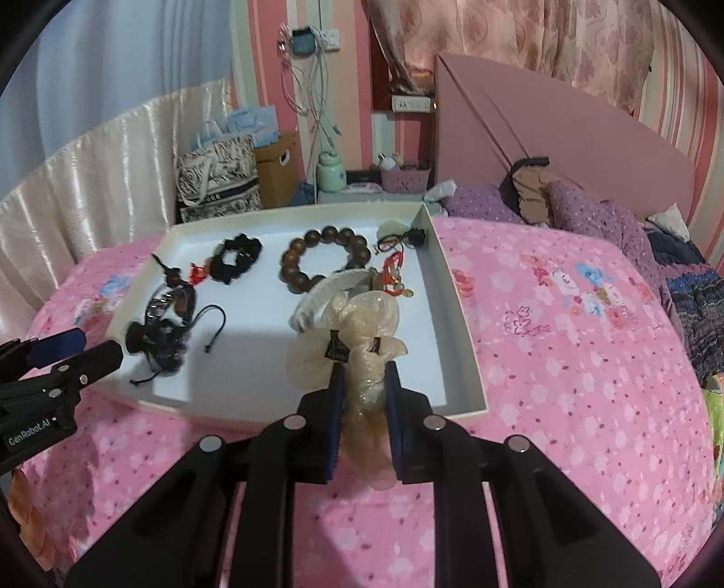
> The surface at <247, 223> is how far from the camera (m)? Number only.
0.314
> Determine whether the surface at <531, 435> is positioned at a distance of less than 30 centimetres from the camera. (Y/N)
Y
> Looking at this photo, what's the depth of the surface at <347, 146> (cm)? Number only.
101.0
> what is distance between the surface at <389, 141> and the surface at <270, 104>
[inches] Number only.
19.9
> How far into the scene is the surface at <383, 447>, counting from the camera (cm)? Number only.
10.6
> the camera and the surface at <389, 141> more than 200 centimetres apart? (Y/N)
N
